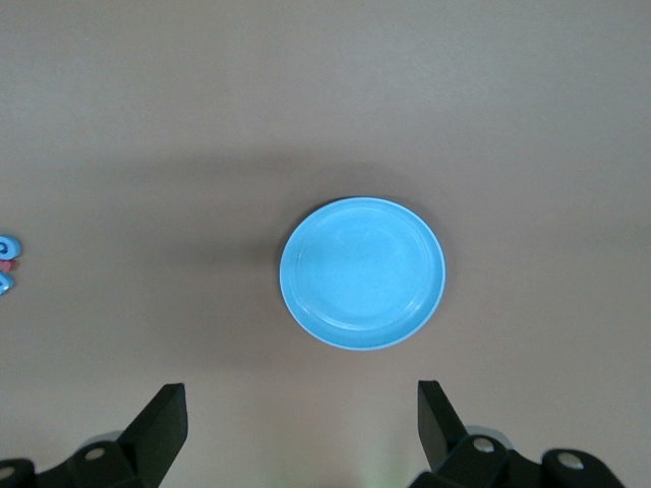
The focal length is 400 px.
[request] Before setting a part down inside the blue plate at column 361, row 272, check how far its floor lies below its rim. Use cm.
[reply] 1.9 cm.
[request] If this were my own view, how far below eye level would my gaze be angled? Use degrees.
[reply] 72°.
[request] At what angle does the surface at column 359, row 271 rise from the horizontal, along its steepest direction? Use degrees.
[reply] 1°.
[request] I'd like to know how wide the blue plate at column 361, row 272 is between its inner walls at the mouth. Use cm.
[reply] 18.6 cm.
